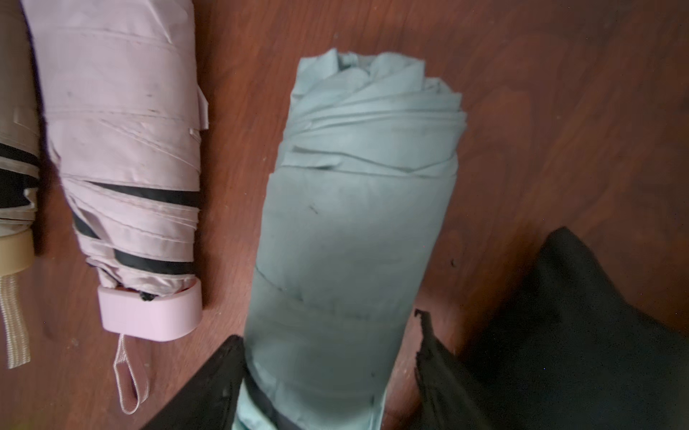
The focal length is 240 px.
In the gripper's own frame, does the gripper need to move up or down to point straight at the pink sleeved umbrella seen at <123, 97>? up
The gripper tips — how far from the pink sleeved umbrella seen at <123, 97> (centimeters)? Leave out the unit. 12.8
